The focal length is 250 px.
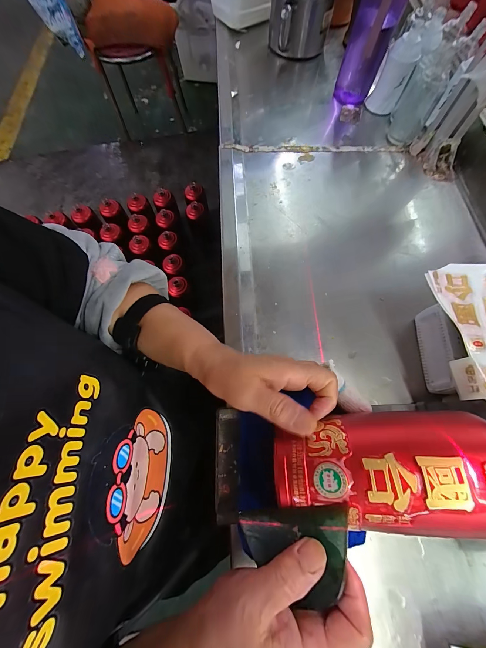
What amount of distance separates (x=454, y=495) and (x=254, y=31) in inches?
36.22

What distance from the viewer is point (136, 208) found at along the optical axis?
939mm

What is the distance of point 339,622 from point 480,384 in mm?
233

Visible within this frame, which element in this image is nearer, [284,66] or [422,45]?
[422,45]

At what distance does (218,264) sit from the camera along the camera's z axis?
3.275 ft

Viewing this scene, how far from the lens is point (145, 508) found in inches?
9.58

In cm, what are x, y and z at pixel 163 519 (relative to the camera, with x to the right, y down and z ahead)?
(-8.1, 19.9, 25.6)

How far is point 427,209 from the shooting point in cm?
43.0

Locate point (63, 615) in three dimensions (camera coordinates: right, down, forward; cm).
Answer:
(-10.6, 17.2, 14.9)

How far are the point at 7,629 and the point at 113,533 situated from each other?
0.07 metres

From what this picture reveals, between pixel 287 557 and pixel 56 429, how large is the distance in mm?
174

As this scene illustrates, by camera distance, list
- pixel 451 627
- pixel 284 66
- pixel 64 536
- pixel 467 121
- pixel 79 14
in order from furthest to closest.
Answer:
pixel 79 14, pixel 284 66, pixel 467 121, pixel 451 627, pixel 64 536

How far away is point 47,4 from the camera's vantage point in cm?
88.1

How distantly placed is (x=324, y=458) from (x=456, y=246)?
17.32 inches

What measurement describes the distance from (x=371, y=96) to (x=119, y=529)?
0.76 m

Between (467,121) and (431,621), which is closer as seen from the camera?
(431,621)

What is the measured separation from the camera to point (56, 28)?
3.048 feet

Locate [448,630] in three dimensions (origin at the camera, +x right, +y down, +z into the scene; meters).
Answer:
(0.191, 0.285, 0.234)

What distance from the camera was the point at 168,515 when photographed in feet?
0.85

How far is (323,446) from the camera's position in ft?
0.63

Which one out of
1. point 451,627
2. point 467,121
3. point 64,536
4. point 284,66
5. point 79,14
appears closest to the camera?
point 64,536

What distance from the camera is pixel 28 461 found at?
0.15 metres

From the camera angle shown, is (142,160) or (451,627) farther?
(142,160)
